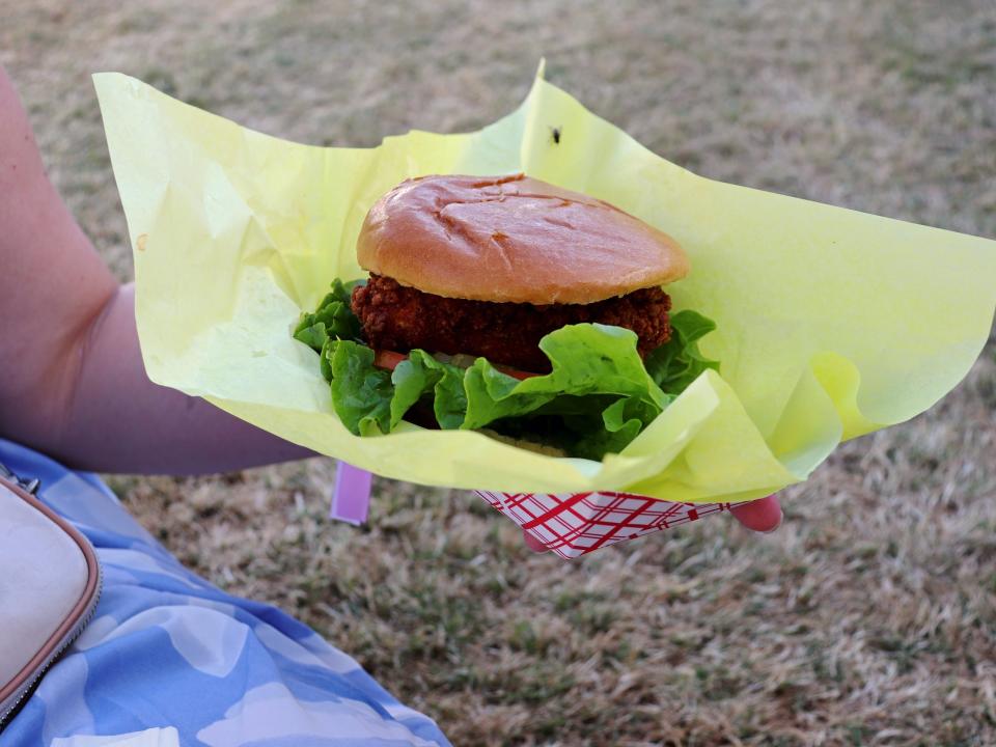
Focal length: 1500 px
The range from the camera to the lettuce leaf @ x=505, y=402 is fifty centimetres.
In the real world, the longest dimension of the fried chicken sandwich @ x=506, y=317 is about fourteen centimetres.
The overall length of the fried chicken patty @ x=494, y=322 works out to eleven centimetres.
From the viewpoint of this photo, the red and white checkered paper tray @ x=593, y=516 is fifty centimetres away.
